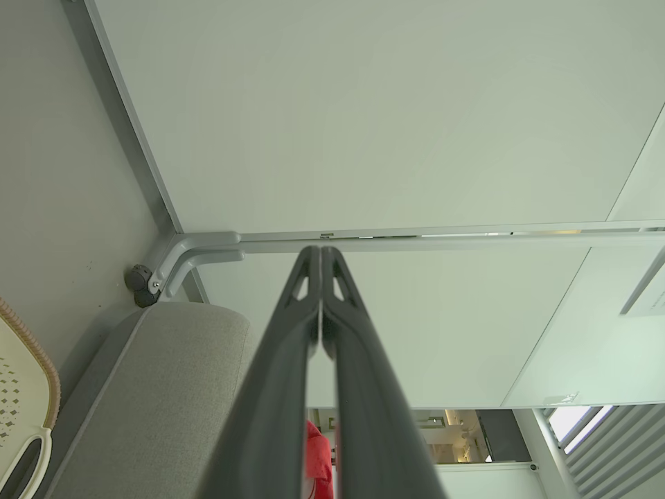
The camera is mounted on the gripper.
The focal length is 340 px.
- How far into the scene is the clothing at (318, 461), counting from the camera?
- around 0.581 metres
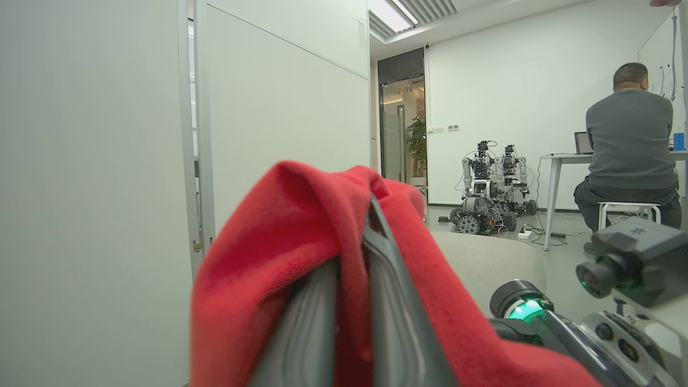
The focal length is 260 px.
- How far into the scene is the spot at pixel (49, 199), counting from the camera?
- around 0.526 metres
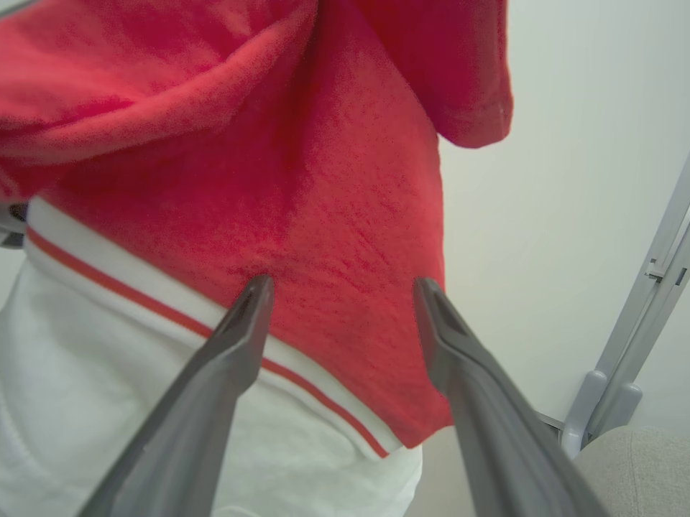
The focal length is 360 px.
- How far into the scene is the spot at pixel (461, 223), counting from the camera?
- around 0.845 metres
